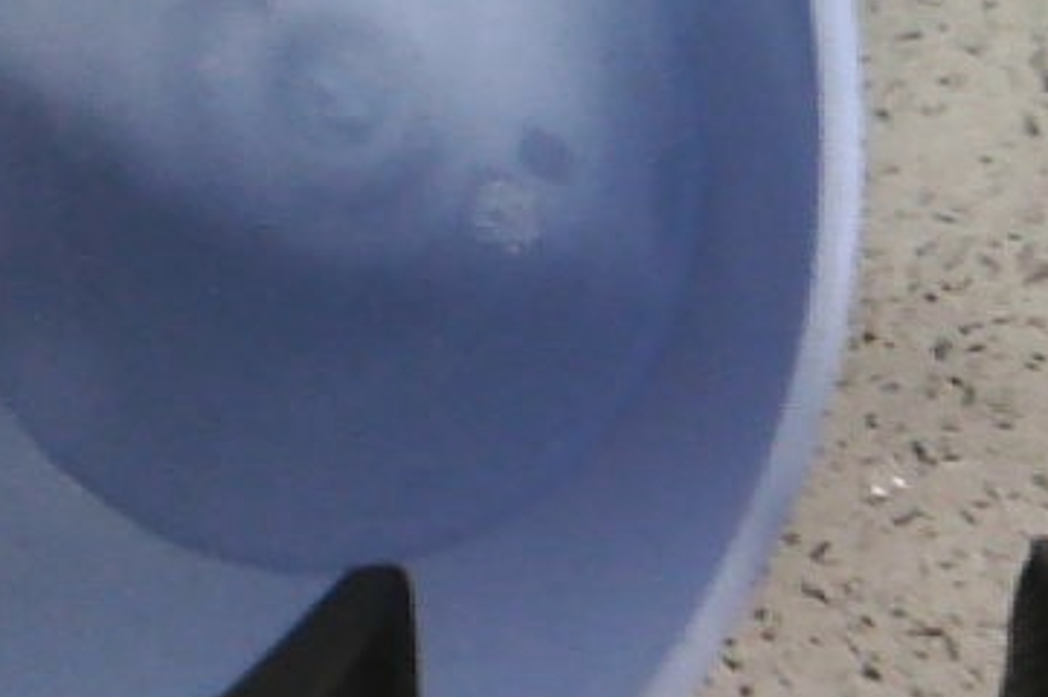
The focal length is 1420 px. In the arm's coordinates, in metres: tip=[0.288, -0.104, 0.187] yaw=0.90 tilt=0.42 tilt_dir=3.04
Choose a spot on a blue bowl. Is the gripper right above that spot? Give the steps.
Blue bowl: pixel (317, 47)
Spot straight below the gripper: (727, 657)
Gap right in the image ≈ -0.069 m
Gap up in the image ≈ 0.063 m
Image right, in the arm's axes = (cos(yaw), sin(yaw)) = (cos(0.90), sin(0.90)) = (0.622, 0.783)
Image up, in the arm's axes = (-sin(yaw), cos(yaw)) = (-0.783, 0.622)
Move = gap right × image right + gap up × image up = -0.069 × (0.622, 0.783) + 0.063 × (-0.783, 0.622) = (-0.092, -0.015) m
Target = tip + move = (0.288, -0.104) + (-0.092, -0.015) = (0.196, -0.119) m
Distance to move = √((-0.092)² + (-0.015)²) = 0.093 m
Lined up (within 0.02 m)? 0.093 ≥ 0.02, so no
